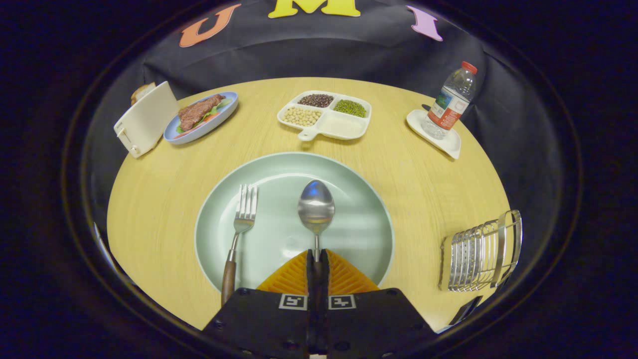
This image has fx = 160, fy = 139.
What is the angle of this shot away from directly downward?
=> 31 deg
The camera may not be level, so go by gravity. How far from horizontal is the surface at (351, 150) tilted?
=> 0 deg
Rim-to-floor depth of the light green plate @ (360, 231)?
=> 0.023 m
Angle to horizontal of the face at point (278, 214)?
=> 2 deg
